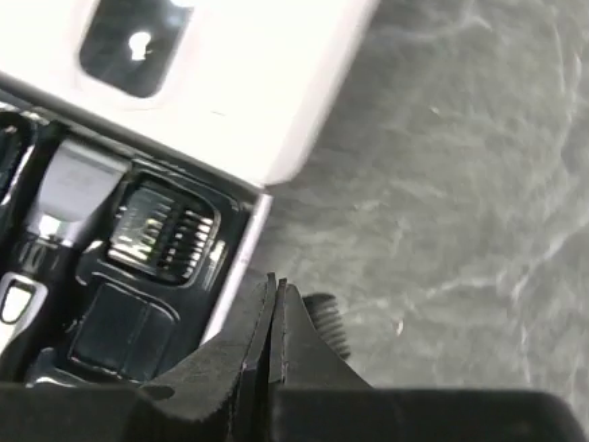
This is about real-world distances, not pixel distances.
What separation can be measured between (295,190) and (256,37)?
0.108 metres

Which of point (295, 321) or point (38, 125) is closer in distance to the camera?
point (295, 321)

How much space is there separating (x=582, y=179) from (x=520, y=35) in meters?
0.116

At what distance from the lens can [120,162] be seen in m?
0.304

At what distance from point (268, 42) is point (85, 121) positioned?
0.106m

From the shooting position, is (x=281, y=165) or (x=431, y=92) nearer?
(x=281, y=165)

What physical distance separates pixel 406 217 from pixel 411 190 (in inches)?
0.76

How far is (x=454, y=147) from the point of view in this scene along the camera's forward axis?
14.76 inches

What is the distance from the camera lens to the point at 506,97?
385 millimetres

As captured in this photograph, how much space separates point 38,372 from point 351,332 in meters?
0.187

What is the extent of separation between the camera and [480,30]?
1.271ft

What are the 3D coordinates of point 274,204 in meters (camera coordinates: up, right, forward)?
(0.011, -0.013, 0.351)

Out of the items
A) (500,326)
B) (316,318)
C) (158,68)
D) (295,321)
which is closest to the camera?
(295,321)

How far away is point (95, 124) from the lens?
0.283 metres

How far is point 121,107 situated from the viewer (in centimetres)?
27.9

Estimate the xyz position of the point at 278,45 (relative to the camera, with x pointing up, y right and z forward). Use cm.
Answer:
(9.3, -0.9, 28.1)

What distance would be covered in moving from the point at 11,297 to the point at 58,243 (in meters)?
0.036

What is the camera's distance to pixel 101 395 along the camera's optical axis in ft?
0.111

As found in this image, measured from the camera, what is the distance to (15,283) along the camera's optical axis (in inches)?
10.79

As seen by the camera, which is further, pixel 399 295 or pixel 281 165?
pixel 399 295

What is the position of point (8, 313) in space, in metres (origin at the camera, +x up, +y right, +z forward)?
(-0.048, -0.148, 0.272)

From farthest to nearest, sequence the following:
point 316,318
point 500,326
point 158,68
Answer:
point 500,326 > point 316,318 > point 158,68

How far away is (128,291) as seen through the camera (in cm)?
28.4
